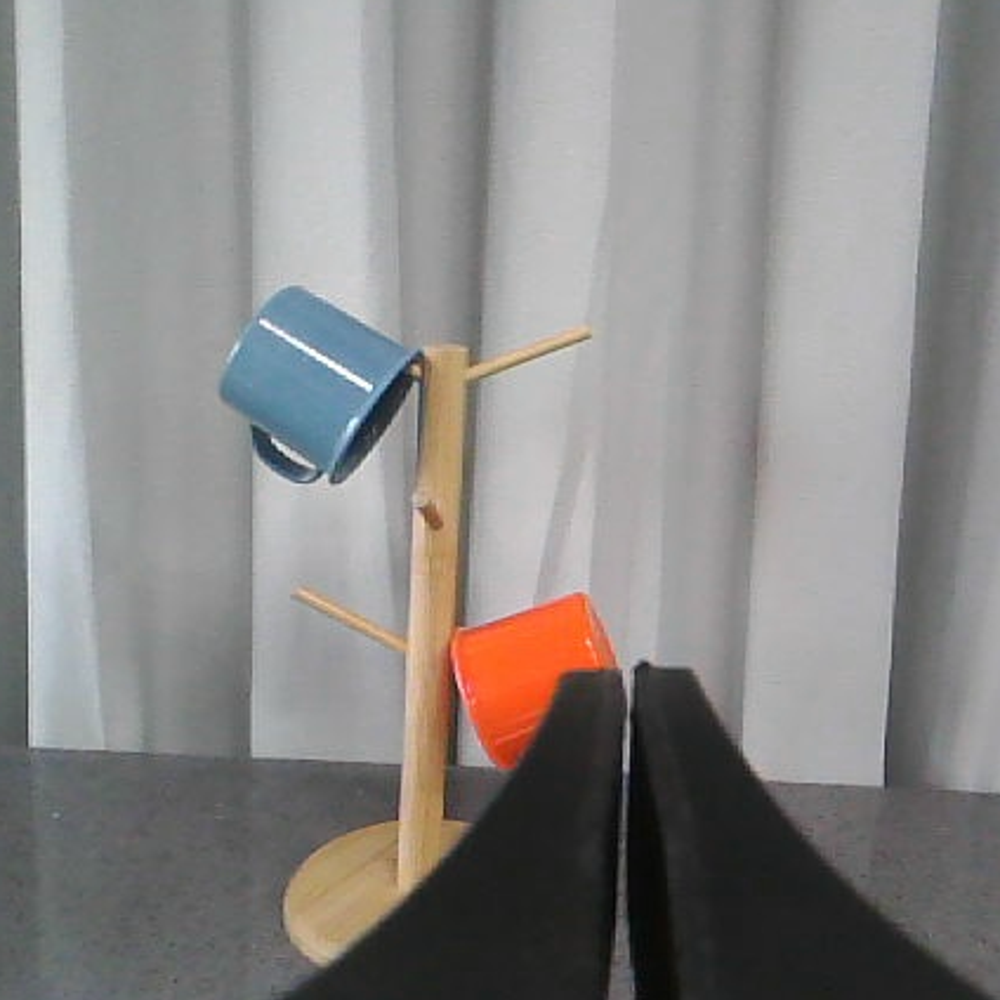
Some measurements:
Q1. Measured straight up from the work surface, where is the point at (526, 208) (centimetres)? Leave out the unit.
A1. 35.2

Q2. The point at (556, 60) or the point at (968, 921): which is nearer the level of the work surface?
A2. point at (968, 921)

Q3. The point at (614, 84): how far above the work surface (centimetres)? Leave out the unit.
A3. 42.3

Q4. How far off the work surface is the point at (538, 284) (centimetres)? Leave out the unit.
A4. 30.9

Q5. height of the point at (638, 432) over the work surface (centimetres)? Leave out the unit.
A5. 22.6

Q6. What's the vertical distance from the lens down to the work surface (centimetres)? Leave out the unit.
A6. 35.9

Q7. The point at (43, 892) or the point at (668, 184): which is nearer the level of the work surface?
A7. point at (43, 892)

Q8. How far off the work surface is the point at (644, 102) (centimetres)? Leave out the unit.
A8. 41.5

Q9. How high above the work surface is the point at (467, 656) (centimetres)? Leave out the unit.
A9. 14.3

